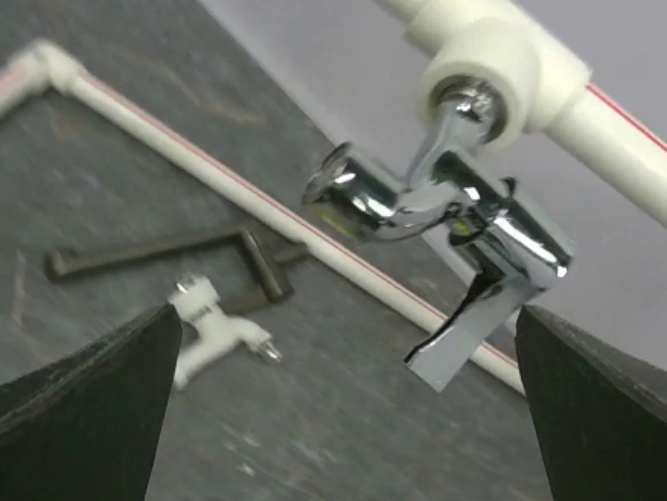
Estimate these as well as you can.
### From where the camera stands, is the surface at (594, 188) or the surface at (431, 235) closer?
The surface at (594, 188).

### From where the camera stands, is the surface at (329, 43) or the surface at (538, 125) closer?
The surface at (538, 125).

### From where the camera stands, is the surface at (349, 131) or the surface at (466, 93) closer?
The surface at (466, 93).

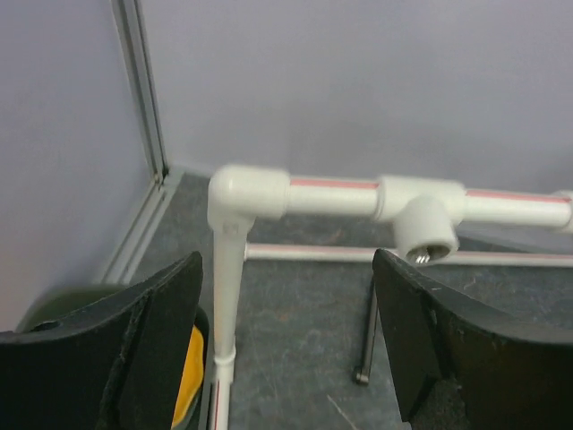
### From where the camera stands, is the surface at (419, 370) or the surface at (311, 313) closer?
The surface at (419, 370).

### From where the camera stands, is the surface at (249, 123) or the surface at (306, 353) closer?
The surface at (306, 353).

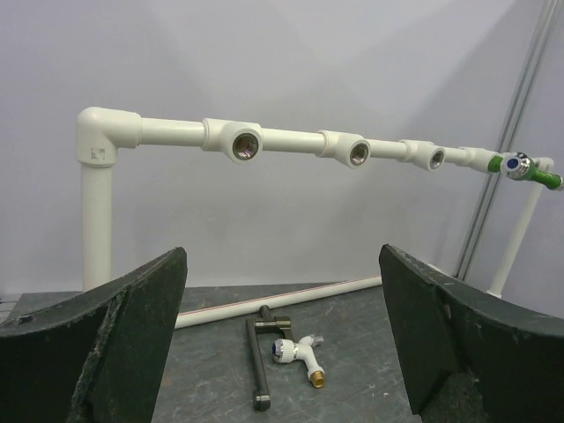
### From where the camera stands, is the surface at (449, 55) or the surface at (134, 355) closer?
The surface at (134, 355).

### From where the camera stands, is the surface at (172, 85) or the surface at (370, 173) closer?
The surface at (172, 85).

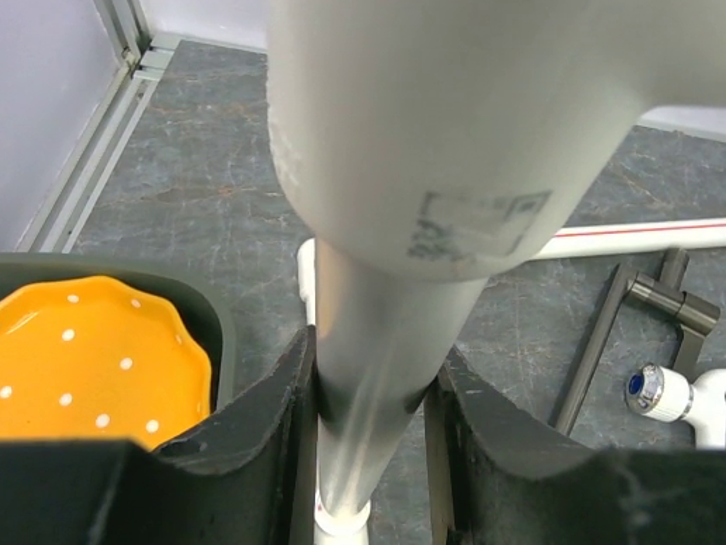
### From where the camera stands, is the surface at (149, 21) or the surface at (135, 330) closer?
The surface at (135, 330).

### From where the camera stands, is the surface at (718, 331) or the surface at (410, 61) closer?
The surface at (410, 61).

